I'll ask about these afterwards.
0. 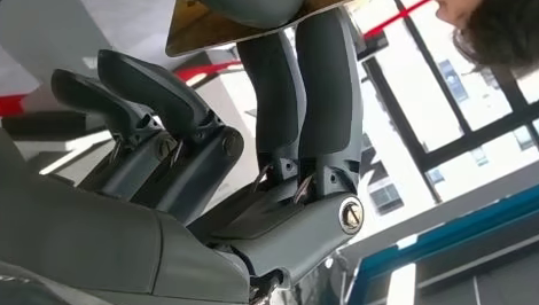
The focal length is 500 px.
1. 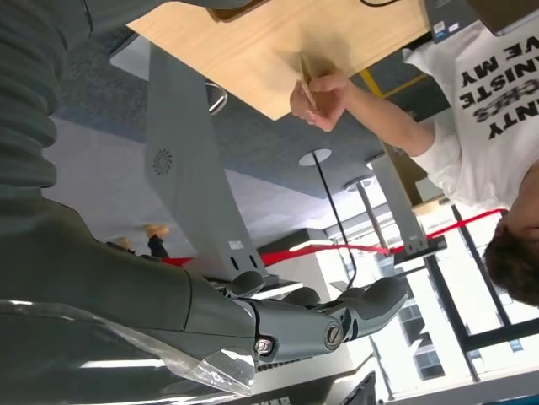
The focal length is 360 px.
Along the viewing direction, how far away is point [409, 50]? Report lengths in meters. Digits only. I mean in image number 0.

4.9

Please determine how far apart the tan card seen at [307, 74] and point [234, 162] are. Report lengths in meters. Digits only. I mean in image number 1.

2.1

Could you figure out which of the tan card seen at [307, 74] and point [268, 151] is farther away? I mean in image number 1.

point [268, 151]

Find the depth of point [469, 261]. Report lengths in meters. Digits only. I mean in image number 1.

4.5

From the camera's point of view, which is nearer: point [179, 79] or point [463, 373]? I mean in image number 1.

point [179, 79]

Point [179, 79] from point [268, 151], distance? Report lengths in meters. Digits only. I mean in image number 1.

1.3

